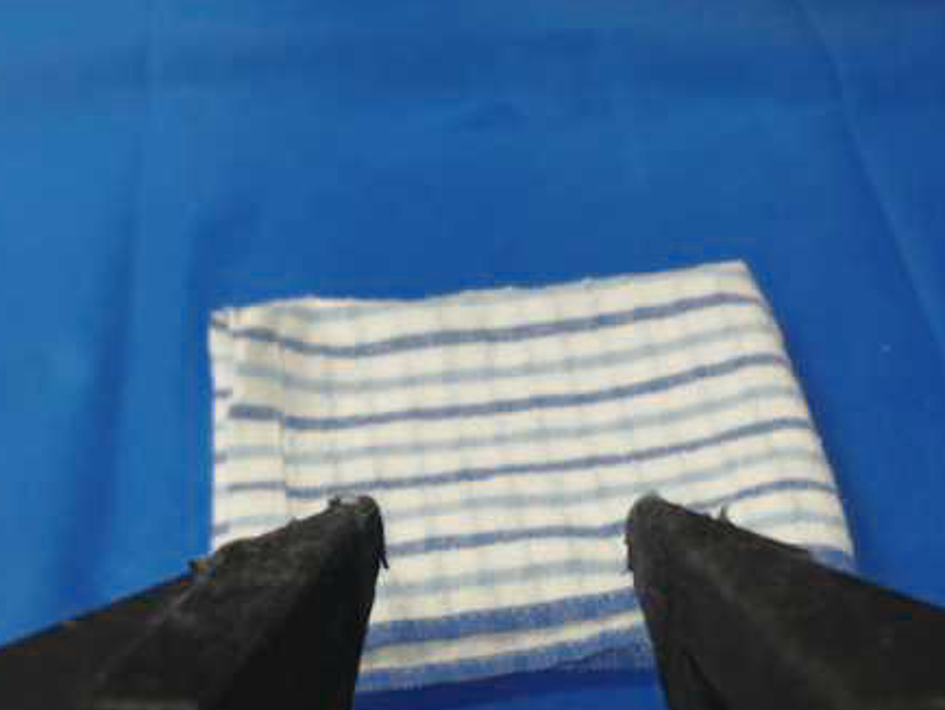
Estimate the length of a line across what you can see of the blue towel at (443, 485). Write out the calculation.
Real size ≈ 18.6 cm
Opposite edges: (211, 505), (823, 454)
Size in pixels = √((823 − 211)² + (505 − 454)²) = 614 px
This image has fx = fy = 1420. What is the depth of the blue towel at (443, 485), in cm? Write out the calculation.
Depth = focal length × real size / size in pixels = 1420 × 18.6 / 614 = 43.0 cm
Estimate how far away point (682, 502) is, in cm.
42.5
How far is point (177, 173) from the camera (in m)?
0.527
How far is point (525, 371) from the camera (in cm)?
45.6
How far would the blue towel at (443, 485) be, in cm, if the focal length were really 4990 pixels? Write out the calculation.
Depth = focal length × real size / size in pixels = 4990 × 18.6 / 614 = 151.2 cm
